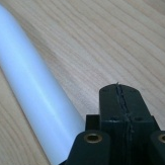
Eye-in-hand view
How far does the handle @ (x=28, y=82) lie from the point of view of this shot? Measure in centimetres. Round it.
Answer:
13 centimetres
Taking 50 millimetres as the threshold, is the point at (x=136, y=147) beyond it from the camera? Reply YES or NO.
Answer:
YES
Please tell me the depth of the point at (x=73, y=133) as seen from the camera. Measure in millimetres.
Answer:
90 millimetres
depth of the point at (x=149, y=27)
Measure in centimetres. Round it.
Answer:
16 centimetres
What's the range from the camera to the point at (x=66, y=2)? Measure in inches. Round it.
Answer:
7 inches
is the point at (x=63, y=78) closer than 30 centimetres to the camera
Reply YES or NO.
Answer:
YES
